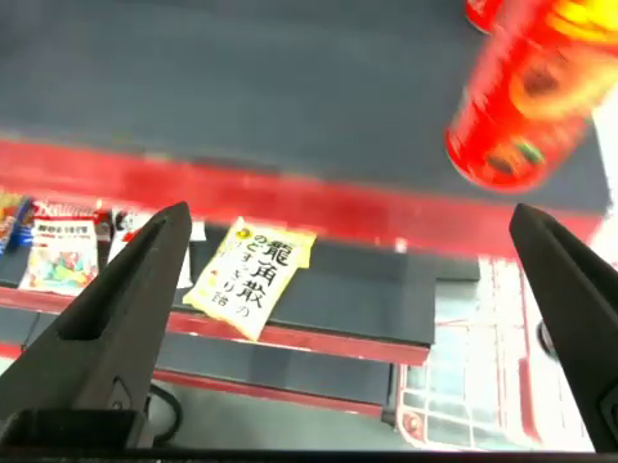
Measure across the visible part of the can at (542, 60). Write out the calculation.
Real span ≈ 5.7 cm
Opposite edges: (498, 26), (597, 104)
Apparent span = sqrt((597 - 498)^2 + (104 - 26)^2) = 126 px
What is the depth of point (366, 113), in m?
0.276
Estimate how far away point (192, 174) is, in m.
0.261
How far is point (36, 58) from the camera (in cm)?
29.4
